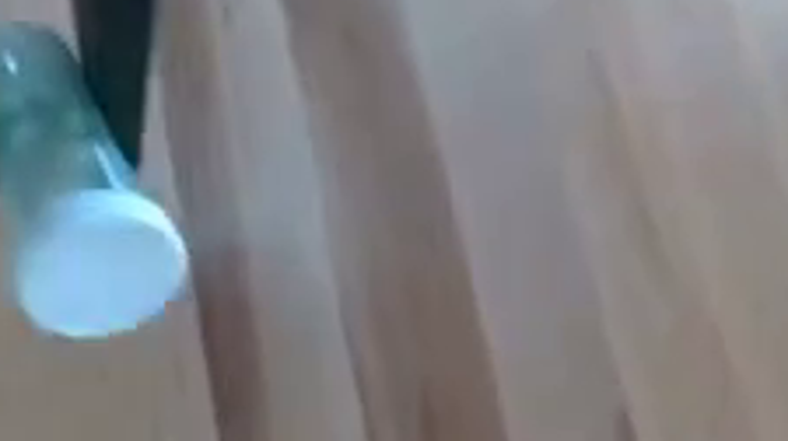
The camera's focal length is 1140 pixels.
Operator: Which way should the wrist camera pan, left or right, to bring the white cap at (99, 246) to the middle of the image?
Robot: left
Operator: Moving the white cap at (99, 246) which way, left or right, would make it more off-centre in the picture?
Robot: left
